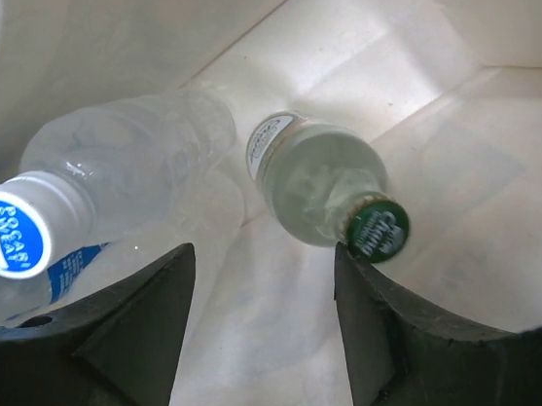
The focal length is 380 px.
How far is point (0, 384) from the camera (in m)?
0.05
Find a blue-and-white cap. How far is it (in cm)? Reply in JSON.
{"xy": [22, 224], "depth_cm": 11.4}
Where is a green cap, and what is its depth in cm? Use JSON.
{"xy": [378, 231], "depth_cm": 14.8}
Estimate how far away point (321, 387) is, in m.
0.17
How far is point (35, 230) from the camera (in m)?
0.12
